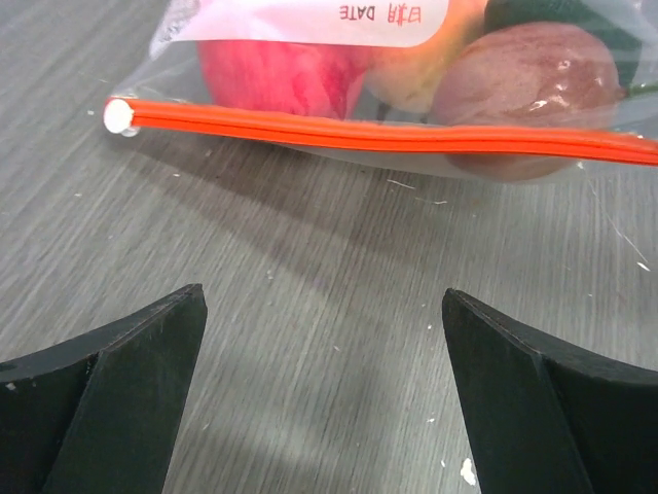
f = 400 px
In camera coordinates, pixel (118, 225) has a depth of 19 cm.
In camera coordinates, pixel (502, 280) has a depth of 23 cm.
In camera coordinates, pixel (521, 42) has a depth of 14 cm.
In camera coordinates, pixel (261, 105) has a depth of 17 cm.
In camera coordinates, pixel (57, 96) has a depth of 21 cm.
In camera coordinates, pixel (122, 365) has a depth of 9 cm.
